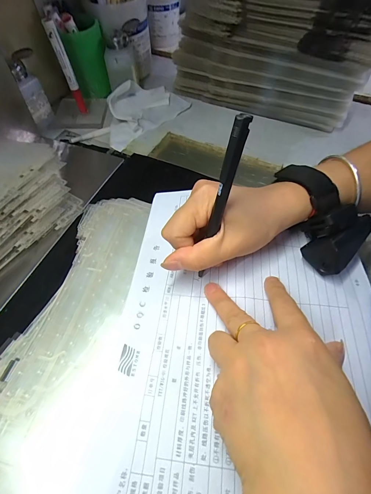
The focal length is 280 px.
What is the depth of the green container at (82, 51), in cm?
53.0
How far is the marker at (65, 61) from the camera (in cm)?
47.2
